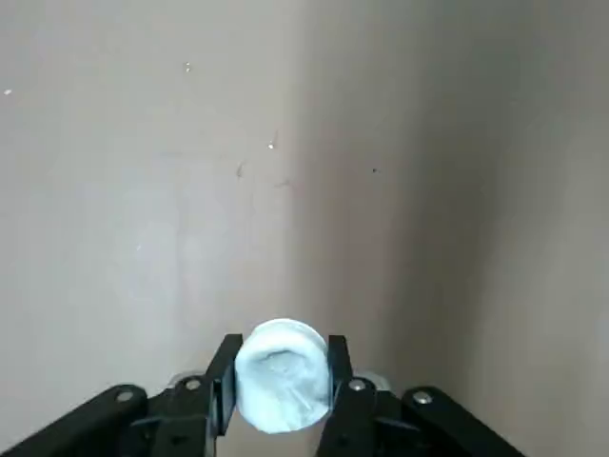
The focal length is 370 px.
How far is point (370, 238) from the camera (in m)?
0.35
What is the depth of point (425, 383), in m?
0.38
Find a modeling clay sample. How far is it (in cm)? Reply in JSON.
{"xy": [281, 375], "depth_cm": 13.8}
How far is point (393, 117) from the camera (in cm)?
33.1
